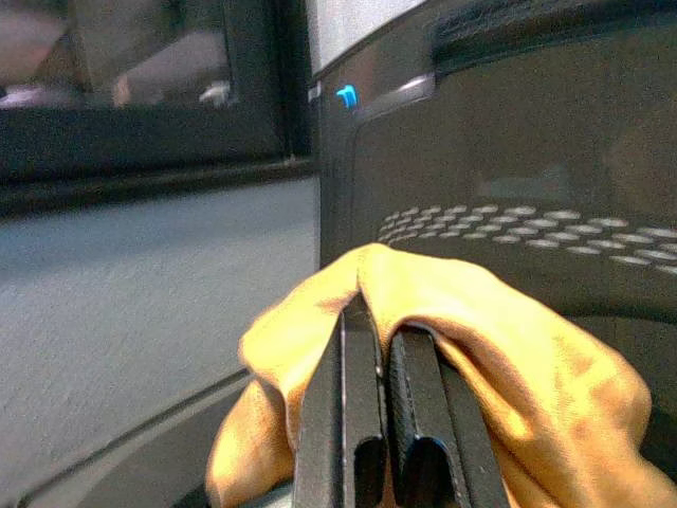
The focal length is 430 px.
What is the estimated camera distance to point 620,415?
3.94 inches

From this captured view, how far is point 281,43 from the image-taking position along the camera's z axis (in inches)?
22.82

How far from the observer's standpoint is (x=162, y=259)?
0.502 metres

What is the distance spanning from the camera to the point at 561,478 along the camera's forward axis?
0.297 ft

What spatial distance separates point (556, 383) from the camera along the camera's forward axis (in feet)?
0.308

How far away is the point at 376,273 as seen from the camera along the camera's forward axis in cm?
11.0

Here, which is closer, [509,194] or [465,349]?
[465,349]

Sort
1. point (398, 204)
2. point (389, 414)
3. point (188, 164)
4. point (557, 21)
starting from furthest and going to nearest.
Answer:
point (188, 164)
point (398, 204)
point (557, 21)
point (389, 414)

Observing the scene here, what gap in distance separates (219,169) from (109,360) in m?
0.256

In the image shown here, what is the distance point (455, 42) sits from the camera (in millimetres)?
282

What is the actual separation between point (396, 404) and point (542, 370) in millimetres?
38

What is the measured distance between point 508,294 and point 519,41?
20.6 centimetres

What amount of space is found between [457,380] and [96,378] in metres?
0.494

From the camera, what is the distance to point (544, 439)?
89mm

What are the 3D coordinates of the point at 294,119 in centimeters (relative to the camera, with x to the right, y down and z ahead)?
(-6.2, -18.4, 60.6)

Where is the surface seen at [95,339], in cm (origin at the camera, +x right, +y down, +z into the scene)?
(-26.4, 9.8, 46.3)

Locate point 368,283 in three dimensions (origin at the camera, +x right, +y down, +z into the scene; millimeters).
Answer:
(7, 9, 108)

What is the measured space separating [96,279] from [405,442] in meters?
0.471

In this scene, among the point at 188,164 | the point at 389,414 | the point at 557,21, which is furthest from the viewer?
the point at 188,164

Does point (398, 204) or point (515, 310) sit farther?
point (398, 204)

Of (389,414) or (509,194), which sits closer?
(389,414)

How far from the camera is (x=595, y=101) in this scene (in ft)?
0.785
